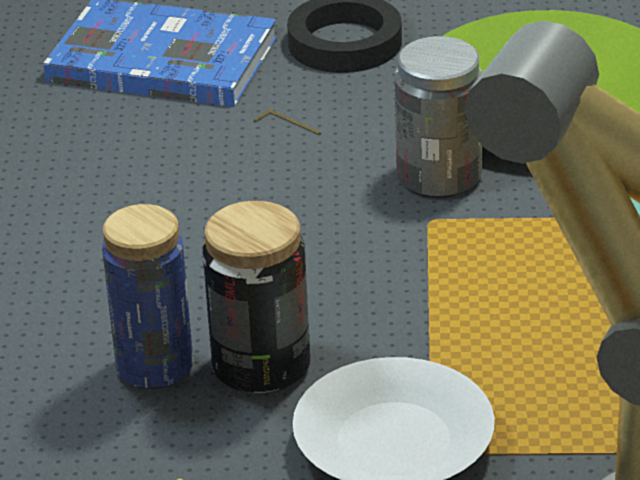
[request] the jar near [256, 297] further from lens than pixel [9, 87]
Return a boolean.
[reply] False
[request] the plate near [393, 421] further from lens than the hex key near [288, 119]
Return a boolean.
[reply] False
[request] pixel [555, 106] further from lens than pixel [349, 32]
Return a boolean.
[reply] False
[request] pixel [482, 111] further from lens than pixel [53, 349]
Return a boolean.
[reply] False
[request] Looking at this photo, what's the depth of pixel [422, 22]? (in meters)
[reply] About 2.17 meters.
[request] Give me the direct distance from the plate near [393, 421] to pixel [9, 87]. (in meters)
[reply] About 0.62 meters.
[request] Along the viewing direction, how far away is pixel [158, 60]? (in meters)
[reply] About 2.09 meters.
